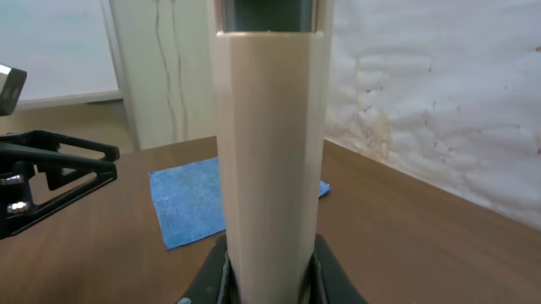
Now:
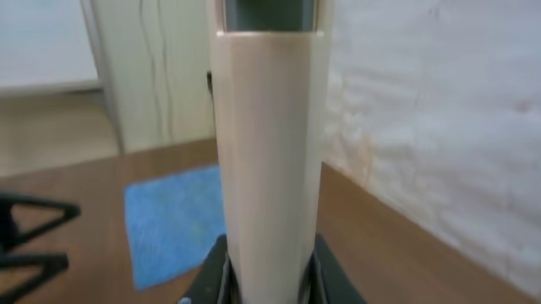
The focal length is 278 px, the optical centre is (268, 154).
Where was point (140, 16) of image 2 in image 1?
[158, 30]
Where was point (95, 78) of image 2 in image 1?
[116, 90]
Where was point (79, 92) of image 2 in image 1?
[101, 102]
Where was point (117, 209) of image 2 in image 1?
[142, 189]
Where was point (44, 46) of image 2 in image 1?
[71, 59]
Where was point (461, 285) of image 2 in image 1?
[495, 236]
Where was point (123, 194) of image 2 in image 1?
[148, 178]
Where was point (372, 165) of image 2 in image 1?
[391, 140]
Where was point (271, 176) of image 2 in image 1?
moved
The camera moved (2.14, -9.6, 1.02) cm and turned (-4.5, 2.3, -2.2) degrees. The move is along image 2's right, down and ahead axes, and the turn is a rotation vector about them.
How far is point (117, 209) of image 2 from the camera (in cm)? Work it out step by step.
Match in image 1: (142, 189)
Lens distortion: small
Corrected for the turn = (142, 189) rotated by (4.5, -2.3, 2.2) degrees = (128, 162)
Disparity in y = 162 - 209 = -47 px
Pixels from centre = 162 - 154 = 8 px
Depth = (focal length * move down - pixels from centre * move ahead) / disparity = (278 * (-9.6) - 8 * 1.02) / (-47) = (-2668.8 - 8.16) / (-47) = -2676.96 / (-47) = 57.0 cm
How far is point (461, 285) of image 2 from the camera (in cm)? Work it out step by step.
Match in image 1: (495, 236)
Lens distortion: small
Corrected for the turn = (495, 236) rotated by (4.5, -2.3, 2.2) degrees = (470, 219)
Disparity in y = 219 - 285 = -66 px
Pixels from centre = 219 - 154 = 65 px
Depth = (focal length * move down - pixels from centre * move ahead) / disparity = (278 * (-9.6) - 65 * 1.02) / (-66) = (-2668.8 - 66.3) / (-66) = -2735.1 / (-66) = 41.4 cm
